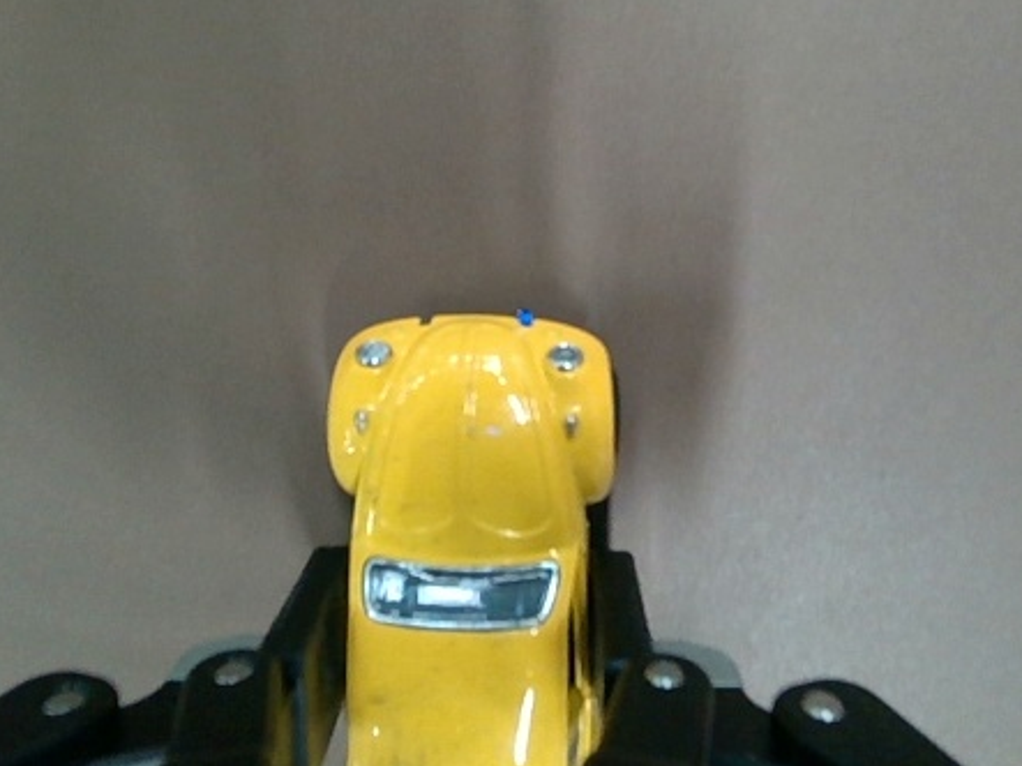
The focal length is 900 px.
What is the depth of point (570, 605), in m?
0.132
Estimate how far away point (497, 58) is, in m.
0.144
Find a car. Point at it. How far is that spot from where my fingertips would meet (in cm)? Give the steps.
Where the fingertips would meet: pixel (477, 601), depth ≈ 16.4 cm
Car: pixel (471, 423), depth ≈ 13.4 cm
Ahead = object depth - fingertip depth = 13.4 - 16.4 = -3.0 cm
Right of the fingertips ≈ 0.1 cm
Down from the fingertips ≈ -3.8 cm
Distance = sqrt(ahead^2 + right^2 + down^2) = sqrt((-3.0)^2 + 0.1^2 + (-3.8)^2) = 4.8 cm
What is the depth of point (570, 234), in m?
0.149
